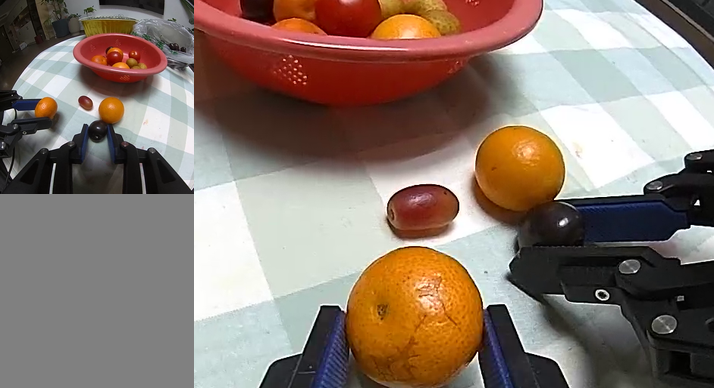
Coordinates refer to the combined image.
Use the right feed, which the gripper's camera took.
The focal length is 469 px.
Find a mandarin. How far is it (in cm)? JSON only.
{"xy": [414, 328], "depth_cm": 10.7}
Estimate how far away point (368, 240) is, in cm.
17.4
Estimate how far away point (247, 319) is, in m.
0.144
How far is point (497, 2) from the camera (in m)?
0.235
